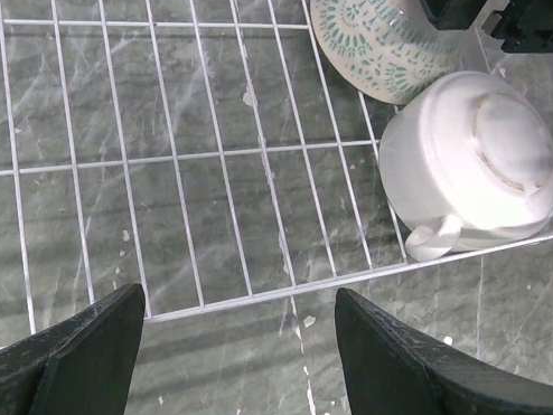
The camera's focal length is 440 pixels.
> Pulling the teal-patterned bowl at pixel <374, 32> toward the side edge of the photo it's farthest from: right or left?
left
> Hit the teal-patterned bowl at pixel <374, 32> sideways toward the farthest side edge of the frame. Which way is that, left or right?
left
